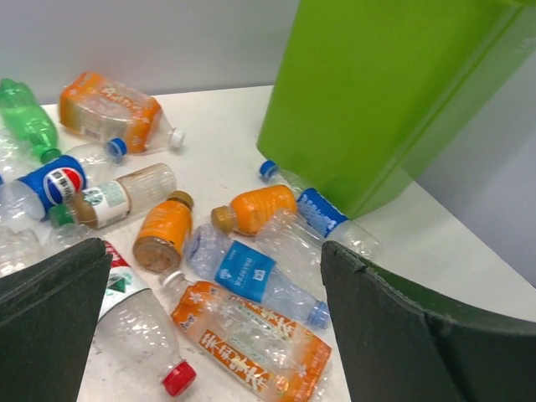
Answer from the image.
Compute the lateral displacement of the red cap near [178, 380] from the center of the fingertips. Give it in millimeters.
Estimate: 39 millimeters to the left.
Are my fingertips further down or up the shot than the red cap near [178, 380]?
The fingertips are further up in the shot.
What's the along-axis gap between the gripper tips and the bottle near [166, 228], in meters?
Something like 0.172 meters.
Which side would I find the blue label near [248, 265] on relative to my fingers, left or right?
It's right for the blue label near [248, 265].
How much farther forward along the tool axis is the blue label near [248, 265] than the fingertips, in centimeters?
The blue label near [248, 265]: 15.2 centimeters.
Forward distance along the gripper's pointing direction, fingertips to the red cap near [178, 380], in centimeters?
0.6 centimeters ahead.
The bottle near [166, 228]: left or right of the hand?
The bottle near [166, 228]? left.
